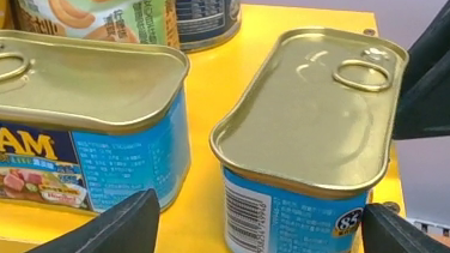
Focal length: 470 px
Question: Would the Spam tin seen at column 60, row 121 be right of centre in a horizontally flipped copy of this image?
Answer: yes

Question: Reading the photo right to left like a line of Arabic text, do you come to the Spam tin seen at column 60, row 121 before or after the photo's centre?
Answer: after

